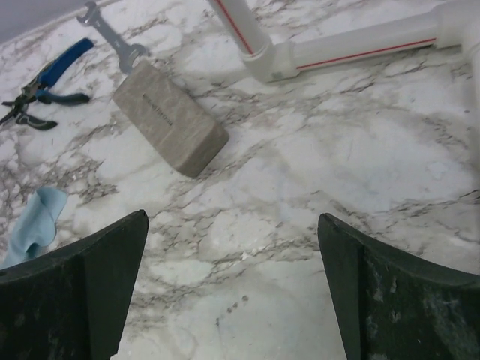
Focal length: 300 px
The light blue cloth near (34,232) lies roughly 37.4 centimeters from the fingertips.
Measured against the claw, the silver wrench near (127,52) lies left.
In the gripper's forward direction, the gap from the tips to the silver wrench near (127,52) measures 34.1 centimeters.
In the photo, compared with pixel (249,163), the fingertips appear lower.
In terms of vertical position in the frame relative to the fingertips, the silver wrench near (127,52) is further up.
